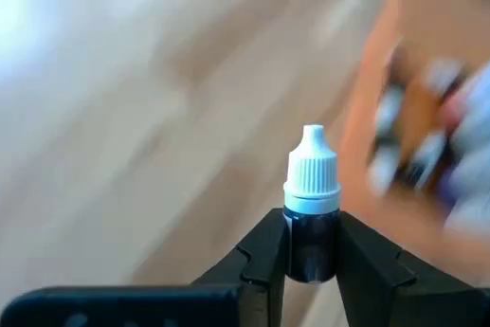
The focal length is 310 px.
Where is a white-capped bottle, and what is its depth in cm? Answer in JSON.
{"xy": [312, 205], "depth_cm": 8.8}
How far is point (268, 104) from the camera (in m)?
0.207
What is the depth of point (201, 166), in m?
0.179
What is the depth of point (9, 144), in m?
0.156
